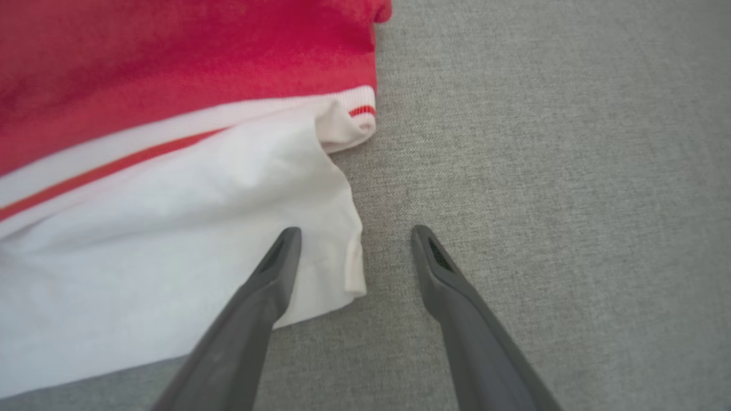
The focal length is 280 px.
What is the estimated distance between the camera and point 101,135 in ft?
0.285

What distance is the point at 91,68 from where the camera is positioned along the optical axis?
0.077 metres

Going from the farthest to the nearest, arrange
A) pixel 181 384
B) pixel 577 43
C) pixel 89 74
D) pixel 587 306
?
pixel 577 43, pixel 587 306, pixel 89 74, pixel 181 384

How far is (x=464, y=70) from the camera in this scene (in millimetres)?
120

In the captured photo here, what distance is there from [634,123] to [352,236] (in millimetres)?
135

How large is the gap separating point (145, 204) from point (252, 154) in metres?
0.040

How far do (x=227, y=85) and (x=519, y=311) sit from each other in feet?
0.426

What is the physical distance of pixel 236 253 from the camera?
100mm

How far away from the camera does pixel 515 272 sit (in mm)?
102

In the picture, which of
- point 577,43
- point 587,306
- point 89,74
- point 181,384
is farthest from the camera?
point 577,43

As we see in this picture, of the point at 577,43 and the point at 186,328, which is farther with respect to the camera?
the point at 577,43

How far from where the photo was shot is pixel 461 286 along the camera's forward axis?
0.080m

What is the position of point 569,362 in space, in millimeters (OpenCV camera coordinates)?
(74, 49, 98)

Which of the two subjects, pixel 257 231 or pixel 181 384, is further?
pixel 257 231

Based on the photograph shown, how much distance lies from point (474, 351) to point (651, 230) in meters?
0.104

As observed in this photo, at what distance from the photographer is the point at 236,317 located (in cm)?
7.2

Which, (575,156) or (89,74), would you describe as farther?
(575,156)

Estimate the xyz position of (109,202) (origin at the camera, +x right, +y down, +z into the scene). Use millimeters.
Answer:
(-81, -8, 85)

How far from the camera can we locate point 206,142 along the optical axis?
0.082 meters

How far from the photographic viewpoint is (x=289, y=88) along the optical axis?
0.097 meters

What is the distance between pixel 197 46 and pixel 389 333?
11.3cm

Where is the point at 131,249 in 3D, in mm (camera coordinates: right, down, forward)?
(-81, 8, 94)

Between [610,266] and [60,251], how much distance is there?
0.657 ft
